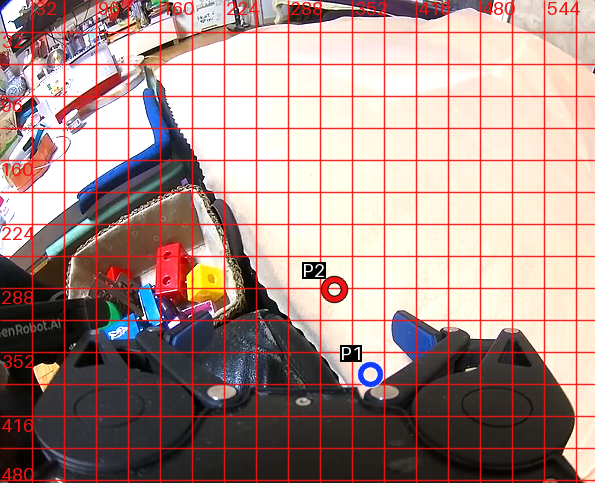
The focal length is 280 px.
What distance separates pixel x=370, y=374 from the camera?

7 inches

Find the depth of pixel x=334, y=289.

8 inches

